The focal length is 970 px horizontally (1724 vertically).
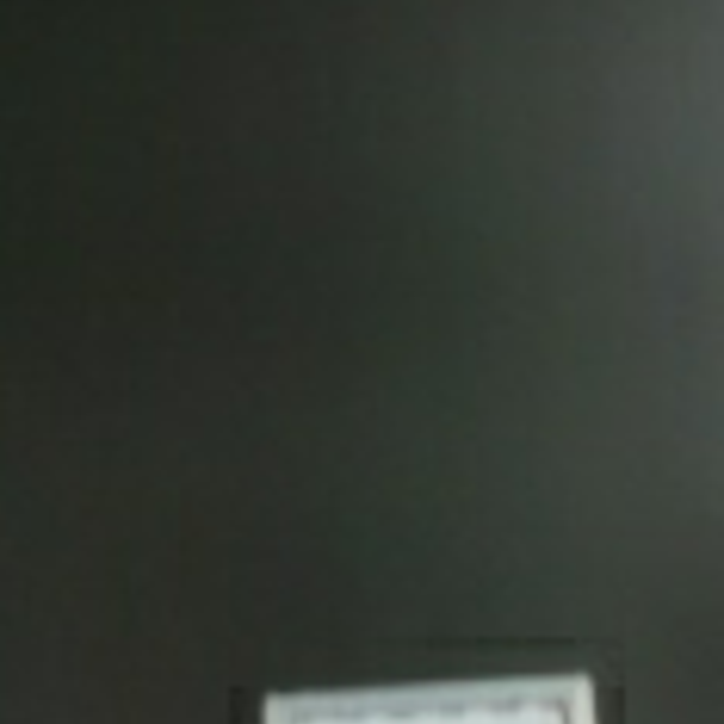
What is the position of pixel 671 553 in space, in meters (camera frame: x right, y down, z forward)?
(0.076, 0.026, 0.236)

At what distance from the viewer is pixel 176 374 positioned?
23.0cm

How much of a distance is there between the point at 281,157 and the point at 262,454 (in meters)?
0.040

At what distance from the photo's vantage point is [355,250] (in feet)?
0.769

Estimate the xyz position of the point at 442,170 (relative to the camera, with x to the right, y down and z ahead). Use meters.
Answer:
(0.019, -0.026, 0.236)

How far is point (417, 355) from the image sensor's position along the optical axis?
23.3cm

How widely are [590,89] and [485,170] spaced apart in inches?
1.12

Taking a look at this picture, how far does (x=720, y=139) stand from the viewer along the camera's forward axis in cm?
24.0

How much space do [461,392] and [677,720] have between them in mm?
70

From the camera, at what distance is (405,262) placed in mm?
235

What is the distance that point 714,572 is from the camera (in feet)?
0.778

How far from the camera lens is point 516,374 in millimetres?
234

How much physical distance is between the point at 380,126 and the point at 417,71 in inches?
0.47

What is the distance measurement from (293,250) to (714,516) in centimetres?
10.9

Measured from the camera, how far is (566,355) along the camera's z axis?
0.772 ft

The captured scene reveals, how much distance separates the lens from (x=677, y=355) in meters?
0.237

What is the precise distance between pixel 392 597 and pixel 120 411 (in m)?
0.068

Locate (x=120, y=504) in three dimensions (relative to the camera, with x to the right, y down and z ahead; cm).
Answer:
(-5.6, 1.9, 22.9)
